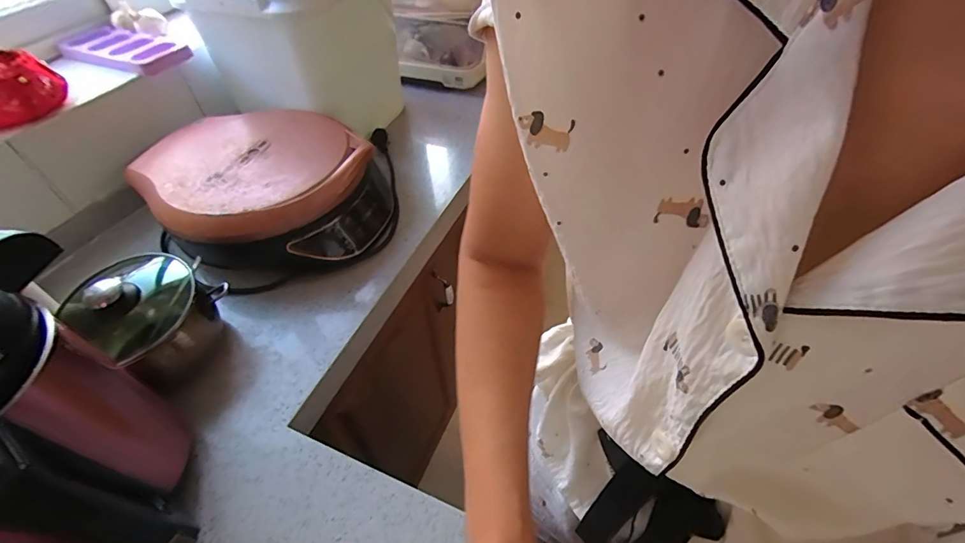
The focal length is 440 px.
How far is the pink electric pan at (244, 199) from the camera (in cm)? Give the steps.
Opposite edges: (135, 189), (394, 191)
Actual size: about 43.9 cm
Size in pixels = sqrt((394 - 135)^2 + (191 - 189)^2) = 259 px
Distance = focal length * actual size / size in pixels = 440 * 43.9 / 259 = 74.6 cm
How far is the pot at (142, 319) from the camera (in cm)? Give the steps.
Opposite edges: (96, 272), (209, 356)
Actual size: about 18.5 cm
Size in pixels = sqrt((209 - 96)^2 + (356 - 272)^2) = 141 px
Distance = focal length * actual size / size in pixels = 440 * 18.5 / 141 = 57.7 cm
